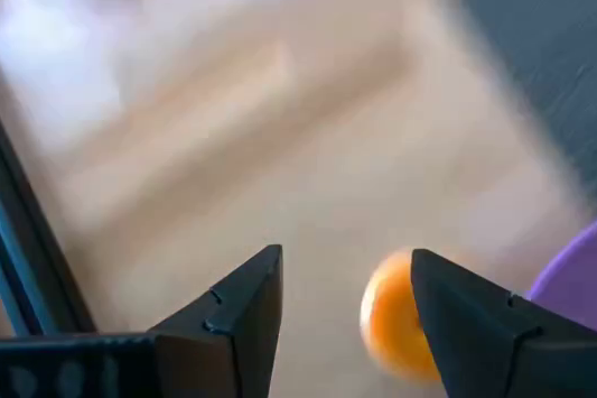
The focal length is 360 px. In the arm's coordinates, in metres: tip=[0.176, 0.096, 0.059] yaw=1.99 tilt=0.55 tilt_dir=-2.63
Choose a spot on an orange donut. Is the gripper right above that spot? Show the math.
Orange donut: pixel (382, 314)
Where the gripper would land: (348, 266)
Gap right in the picture ≈ 0.016 m
Gap up in the picture ≈ -0.023 m
Picture right, in the arm's axes = (cos(yaw), sin(yaw)) = (cos(1.99), sin(1.99)) = (-0.407, 0.913)
Picture up, in the arm's axes = (-sin(yaw), cos(yaw)) = (-0.913, -0.407)
Move = gap right × picture right + gap up × picture up = 0.016 × (-0.407, 0.913) + (-0.023) × (-0.913, -0.407) = (0.014, 0.024) m
New position = tip + move = (0.176, 0.096) + (0.014, 0.024) = (0.190, 0.120) m
Distance to move = √(0.014² + 0.024²) = 0.028 m
Lined up (within 0.02 m)? 0.028 ≥ 0.02, so no
